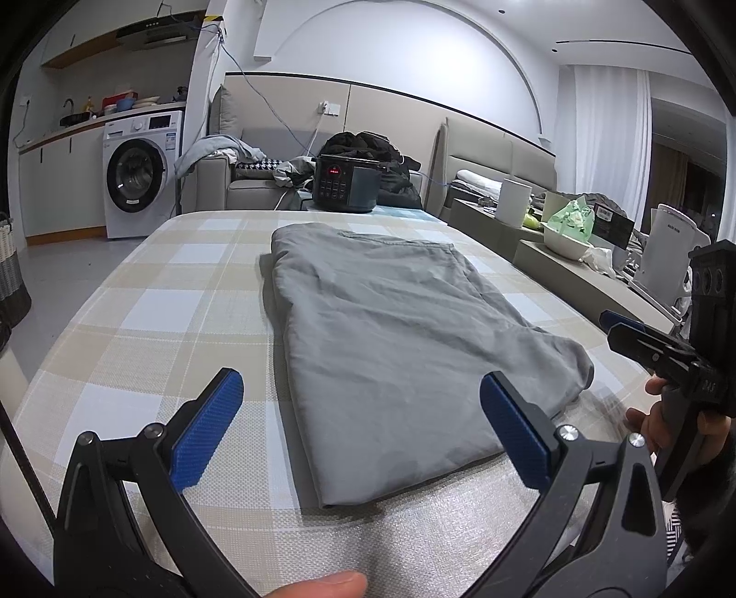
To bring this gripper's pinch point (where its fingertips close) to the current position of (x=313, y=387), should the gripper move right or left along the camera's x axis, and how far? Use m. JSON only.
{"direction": "left", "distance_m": 0.033}

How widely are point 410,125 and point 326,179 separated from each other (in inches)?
71.56

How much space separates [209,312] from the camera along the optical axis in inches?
10.60

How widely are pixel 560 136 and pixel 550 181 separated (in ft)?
2.455

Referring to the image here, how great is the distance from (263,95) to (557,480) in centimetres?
262.7

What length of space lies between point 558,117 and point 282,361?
15.223ft

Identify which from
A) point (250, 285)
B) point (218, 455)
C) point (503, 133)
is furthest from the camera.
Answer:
point (503, 133)

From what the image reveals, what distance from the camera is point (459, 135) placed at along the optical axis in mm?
2527

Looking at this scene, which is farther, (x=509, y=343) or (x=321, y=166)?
(x=321, y=166)

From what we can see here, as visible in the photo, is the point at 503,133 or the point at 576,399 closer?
the point at 576,399

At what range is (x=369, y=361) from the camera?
0.223m

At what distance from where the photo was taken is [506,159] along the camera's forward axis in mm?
2812

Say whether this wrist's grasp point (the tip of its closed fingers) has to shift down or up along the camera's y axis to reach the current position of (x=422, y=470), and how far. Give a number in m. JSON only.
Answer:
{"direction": "down", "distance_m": 0.072}

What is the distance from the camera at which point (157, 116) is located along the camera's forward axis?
122.7 cm

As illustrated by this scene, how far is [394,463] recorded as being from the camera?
0.463 feet

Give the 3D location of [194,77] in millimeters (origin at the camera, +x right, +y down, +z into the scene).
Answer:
(-1140, -1432, 1250)

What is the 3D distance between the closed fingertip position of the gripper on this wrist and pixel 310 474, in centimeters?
8.5

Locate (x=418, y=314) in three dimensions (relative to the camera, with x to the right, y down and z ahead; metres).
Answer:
(0.058, 0.027, 0.285)

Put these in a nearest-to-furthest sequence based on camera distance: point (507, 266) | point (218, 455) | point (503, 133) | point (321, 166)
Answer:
point (218, 455) < point (507, 266) < point (321, 166) < point (503, 133)

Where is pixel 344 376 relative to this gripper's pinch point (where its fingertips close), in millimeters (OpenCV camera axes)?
(-12, 30, 70)

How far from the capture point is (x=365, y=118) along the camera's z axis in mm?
2273

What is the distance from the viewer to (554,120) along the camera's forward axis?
282.4 centimetres

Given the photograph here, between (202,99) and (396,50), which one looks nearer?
(202,99)

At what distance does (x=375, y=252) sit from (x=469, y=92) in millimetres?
3095

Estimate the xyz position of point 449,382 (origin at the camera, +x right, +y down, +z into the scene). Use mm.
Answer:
(71, 76, 212)

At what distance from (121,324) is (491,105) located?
3625 mm

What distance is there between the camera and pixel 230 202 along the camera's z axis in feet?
5.235
